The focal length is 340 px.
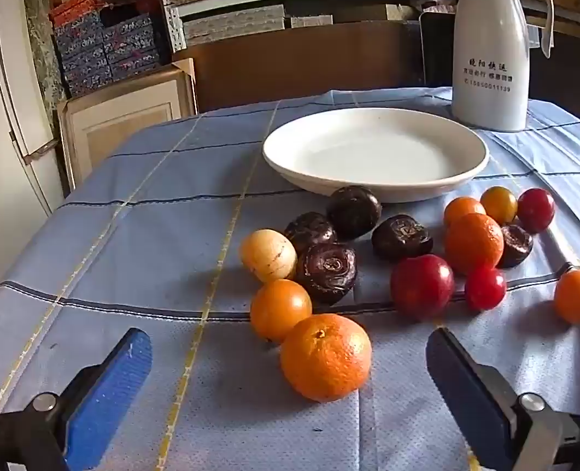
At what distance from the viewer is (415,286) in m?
0.187

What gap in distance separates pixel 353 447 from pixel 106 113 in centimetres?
141.1

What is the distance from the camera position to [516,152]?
0.377 m

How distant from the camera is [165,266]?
11.00 inches

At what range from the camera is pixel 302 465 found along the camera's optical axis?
0.137m

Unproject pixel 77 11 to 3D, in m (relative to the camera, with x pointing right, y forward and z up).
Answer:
(-0.950, 1.028, 1.007)

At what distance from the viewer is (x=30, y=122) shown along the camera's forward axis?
1046mm

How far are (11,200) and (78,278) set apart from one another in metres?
1.135

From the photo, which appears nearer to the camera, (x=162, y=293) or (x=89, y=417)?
(x=89, y=417)

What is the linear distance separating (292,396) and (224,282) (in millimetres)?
111

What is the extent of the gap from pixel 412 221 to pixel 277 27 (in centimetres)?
117.1

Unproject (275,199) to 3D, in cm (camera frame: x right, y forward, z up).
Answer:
(-1.5, 34.7, 3.8)

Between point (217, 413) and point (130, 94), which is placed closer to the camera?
point (217, 413)

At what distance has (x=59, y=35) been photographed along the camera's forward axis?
3.494 ft

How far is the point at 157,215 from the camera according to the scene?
1.162ft

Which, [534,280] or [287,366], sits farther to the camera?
[534,280]

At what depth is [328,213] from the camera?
270 millimetres
